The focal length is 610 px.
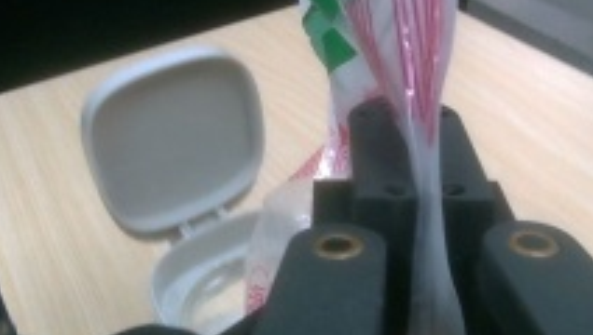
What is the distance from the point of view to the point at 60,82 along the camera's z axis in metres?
0.573

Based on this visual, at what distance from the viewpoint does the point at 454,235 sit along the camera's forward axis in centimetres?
7.9

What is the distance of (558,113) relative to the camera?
502 millimetres

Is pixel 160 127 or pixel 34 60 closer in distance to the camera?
pixel 160 127

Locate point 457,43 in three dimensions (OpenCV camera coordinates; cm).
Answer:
(16.4, -12.7, 60.0)

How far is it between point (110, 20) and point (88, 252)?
57.9cm

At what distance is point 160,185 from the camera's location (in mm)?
264

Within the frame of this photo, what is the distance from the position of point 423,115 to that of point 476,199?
18 mm

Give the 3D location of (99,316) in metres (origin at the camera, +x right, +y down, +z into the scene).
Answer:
(-0.113, 0.085, 0.371)

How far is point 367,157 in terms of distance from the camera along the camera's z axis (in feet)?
0.291

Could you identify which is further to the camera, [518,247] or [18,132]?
[18,132]

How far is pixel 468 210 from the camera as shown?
0.257 feet

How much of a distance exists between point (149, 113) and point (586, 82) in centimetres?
44.3

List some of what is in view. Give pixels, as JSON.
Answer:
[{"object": "thin film", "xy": [384, 20]}]

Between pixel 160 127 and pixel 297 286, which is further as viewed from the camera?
pixel 160 127

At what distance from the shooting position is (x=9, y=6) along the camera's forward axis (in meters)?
0.824

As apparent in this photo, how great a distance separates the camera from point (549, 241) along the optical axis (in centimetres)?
7.0

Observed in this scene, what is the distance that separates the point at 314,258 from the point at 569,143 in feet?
1.497
